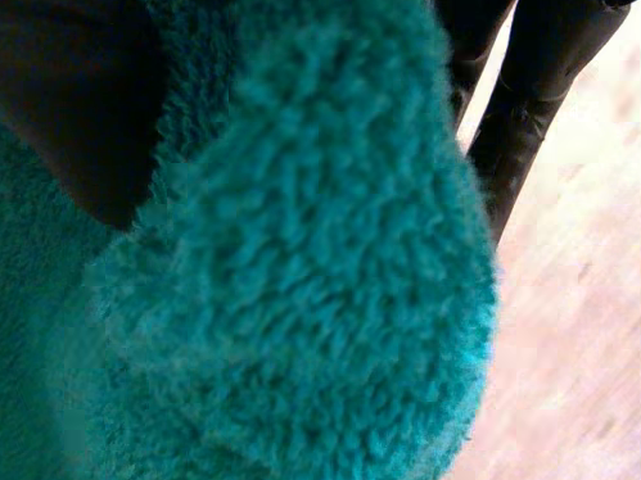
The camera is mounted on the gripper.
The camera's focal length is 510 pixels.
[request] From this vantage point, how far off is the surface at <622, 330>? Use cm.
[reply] around 43.9 centimeters
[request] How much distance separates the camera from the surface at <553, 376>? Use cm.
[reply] around 43.2 centimeters
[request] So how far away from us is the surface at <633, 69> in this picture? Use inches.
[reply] around 19.8 inches
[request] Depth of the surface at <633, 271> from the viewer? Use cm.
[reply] around 45.2 centimeters
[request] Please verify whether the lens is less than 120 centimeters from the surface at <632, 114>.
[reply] yes
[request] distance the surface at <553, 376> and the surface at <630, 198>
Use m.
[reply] around 0.181 meters
